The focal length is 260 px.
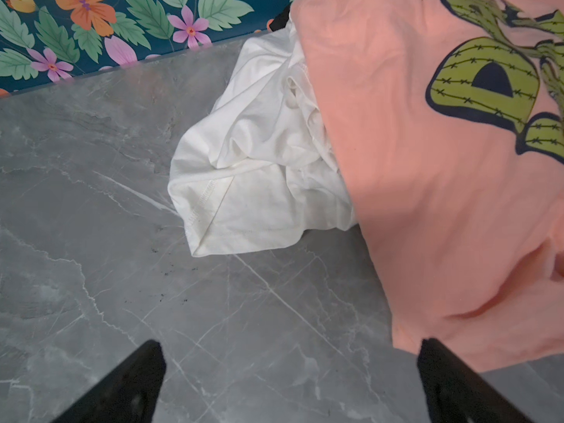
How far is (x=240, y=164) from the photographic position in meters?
0.250

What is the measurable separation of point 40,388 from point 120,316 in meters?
0.084

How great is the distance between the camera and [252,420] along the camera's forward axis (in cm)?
19.9

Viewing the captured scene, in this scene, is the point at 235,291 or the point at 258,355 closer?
the point at 258,355

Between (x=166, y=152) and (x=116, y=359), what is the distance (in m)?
0.207

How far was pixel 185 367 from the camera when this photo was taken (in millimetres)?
223

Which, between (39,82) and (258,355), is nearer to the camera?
(258,355)

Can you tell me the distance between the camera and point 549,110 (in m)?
0.172

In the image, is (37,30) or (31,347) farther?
(37,30)

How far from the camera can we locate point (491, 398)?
0.064 meters

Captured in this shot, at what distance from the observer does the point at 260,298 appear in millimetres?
231

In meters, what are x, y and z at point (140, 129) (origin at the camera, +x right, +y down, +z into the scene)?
(-0.184, -0.101, 0.343)

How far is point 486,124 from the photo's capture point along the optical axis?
0.533 ft

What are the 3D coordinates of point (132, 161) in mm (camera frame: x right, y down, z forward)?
(-183, -58, 324)

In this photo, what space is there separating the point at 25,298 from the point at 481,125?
0.436 metres

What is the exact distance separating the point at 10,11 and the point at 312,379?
0.578 metres

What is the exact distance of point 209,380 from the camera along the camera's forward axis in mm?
216

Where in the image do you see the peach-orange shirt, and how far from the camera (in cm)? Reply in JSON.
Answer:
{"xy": [444, 219], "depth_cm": 18.0}
